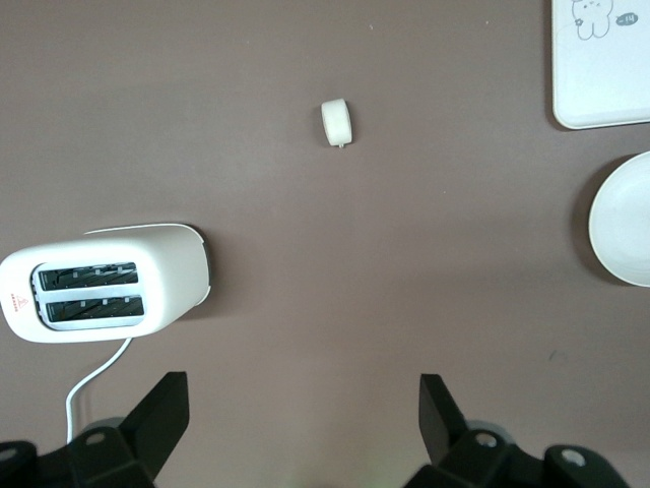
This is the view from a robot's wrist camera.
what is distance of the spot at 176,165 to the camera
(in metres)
I'd estimate 0.612 m.
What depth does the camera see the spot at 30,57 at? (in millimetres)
It's 599 mm away.
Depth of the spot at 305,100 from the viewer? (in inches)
I'd say 23.1 in.
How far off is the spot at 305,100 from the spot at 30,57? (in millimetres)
~427 mm
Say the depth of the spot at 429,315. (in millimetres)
625 mm from the camera.
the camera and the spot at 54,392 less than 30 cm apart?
no
